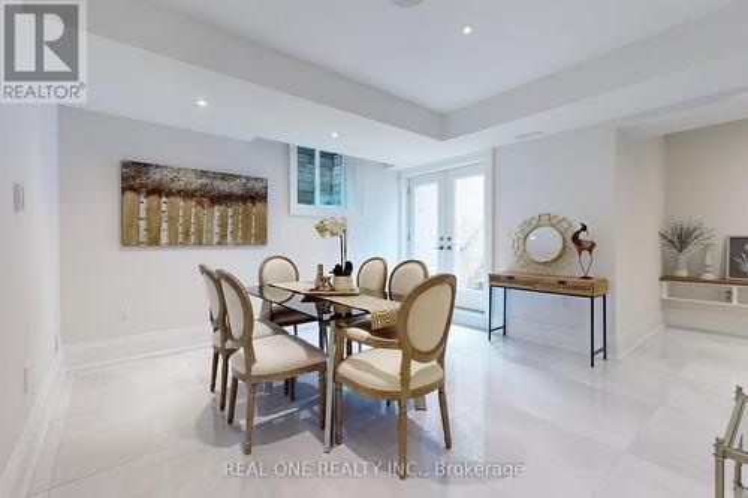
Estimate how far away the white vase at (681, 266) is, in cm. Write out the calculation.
Edges: (679, 251), (681, 277)
Real size ≈ 30.1 cm
Size in the image = sqrt((681 - 679)^2 + (277 - 251)^2) = 26 px
Focal length ≈ 350 px
Depth = focal length * real size / size in the image = 350 * 30.1 / 26 = 405.2 cm
